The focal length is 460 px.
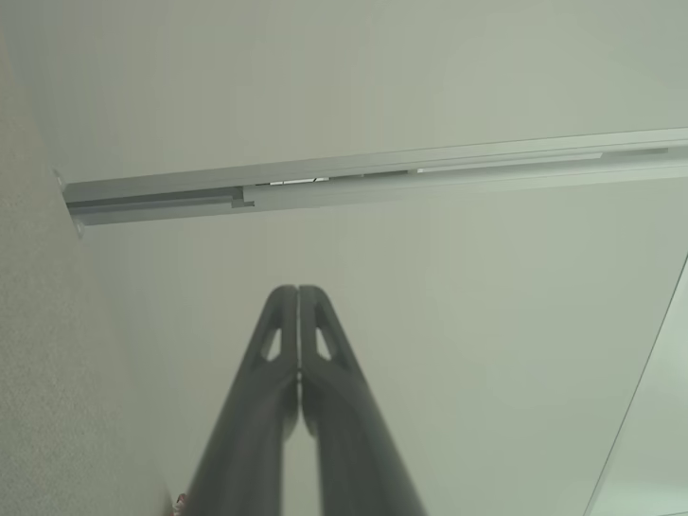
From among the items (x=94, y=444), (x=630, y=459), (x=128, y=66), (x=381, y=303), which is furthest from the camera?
(x=630, y=459)

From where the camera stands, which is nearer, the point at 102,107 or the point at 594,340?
the point at 102,107

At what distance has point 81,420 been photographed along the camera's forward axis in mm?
327

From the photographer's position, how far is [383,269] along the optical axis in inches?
30.59

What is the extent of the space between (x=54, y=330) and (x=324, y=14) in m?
0.47

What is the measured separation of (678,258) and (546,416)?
39.8 centimetres

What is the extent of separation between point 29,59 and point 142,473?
0.50 m

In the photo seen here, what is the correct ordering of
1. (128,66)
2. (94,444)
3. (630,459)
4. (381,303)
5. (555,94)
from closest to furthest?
1. (94,444)
2. (128,66)
3. (555,94)
4. (381,303)
5. (630,459)

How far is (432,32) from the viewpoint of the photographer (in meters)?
0.60

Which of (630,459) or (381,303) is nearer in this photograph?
(381,303)

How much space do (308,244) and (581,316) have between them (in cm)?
53.0

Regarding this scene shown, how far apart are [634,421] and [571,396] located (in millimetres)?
194

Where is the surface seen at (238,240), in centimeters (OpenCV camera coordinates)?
(-16.4, -2.7, 71.3)

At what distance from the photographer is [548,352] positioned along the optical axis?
3.010ft

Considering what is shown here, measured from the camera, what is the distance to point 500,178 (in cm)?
71.5

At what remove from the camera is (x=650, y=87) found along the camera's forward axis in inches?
27.01

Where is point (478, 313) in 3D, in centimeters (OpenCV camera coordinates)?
(23.8, 10.0, 84.9)

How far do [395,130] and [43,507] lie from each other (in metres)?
0.57

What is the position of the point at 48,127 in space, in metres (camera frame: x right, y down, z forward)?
(-0.385, -0.172, 0.572)

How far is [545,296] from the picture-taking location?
0.85 metres

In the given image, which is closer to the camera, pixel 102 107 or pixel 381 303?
pixel 102 107

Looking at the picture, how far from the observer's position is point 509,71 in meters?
0.64

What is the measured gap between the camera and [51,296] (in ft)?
1.01
